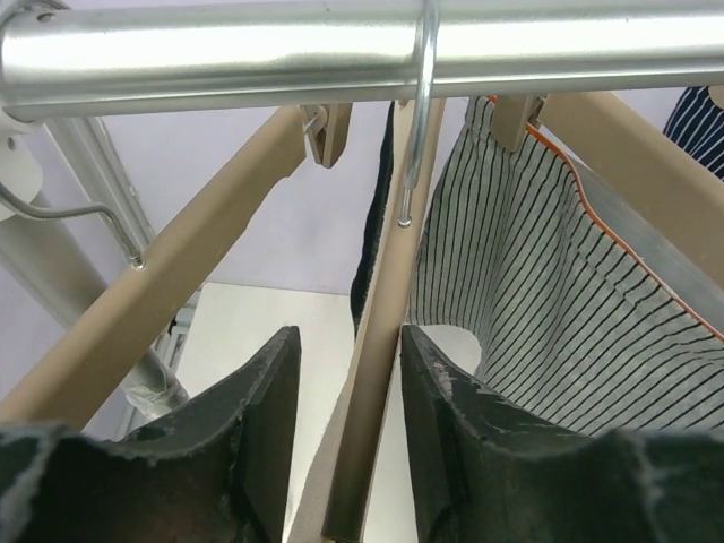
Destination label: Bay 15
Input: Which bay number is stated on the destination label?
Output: The destination label states Bay 15.
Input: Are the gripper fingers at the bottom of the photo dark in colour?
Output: Yes, they are dark.
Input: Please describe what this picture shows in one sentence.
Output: Wooden hangers with metal hooks hang from a shiny horizontal tube, with striped fabric on the right and a pale wall behind.
Input: What's the z-distance of the spot at x=334, y=286 from the camera?
Output: Roughly 67.9 cm.
Input: Please compare the spot at x=665, y=334 and the spot at x=100, y=179 and say which is nearer to the camera.
Output: The spot at x=665, y=334 is closest.
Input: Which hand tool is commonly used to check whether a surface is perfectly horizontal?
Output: A spirit level.
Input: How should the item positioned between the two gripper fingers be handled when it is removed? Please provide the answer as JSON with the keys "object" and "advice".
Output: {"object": "wooden hanger", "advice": "Grip the wooden body firmly but gently, and lift it until the metal hook clears the tube before pulling it away."}
